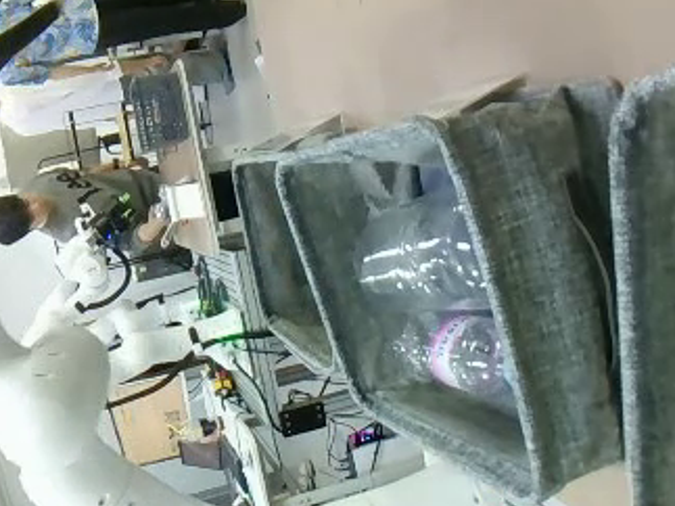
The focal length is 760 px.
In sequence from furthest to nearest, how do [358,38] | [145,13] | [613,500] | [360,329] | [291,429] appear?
[145,13]
[291,429]
[358,38]
[360,329]
[613,500]

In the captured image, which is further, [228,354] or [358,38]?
[228,354]

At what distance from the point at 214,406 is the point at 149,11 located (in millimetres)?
2704

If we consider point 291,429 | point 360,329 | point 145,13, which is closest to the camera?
point 360,329

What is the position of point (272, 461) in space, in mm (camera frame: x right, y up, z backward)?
(-207, -659, -2323)

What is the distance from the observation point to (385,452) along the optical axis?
2436 mm

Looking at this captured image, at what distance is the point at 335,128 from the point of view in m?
0.79

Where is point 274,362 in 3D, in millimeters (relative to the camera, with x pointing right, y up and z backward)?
(-199, -345, -2358)

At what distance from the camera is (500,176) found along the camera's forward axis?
1.161ft

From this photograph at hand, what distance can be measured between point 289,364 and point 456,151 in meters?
2.12

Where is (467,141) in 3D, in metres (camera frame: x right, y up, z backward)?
(0.061, 0.054, -0.352)

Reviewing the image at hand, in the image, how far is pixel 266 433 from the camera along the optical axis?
2.35 metres

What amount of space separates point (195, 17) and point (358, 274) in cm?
423.0

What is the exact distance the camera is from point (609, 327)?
37.9 centimetres

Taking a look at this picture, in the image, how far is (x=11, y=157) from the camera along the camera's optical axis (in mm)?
5328

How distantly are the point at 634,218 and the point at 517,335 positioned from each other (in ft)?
0.34

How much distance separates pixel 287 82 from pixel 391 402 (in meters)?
0.49

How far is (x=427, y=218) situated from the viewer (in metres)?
0.55

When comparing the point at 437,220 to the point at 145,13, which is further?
the point at 145,13

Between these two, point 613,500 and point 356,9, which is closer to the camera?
point 613,500

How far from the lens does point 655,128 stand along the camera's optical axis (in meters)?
0.27

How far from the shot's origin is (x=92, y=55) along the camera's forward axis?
438.3cm

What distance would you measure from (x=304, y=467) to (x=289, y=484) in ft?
0.26
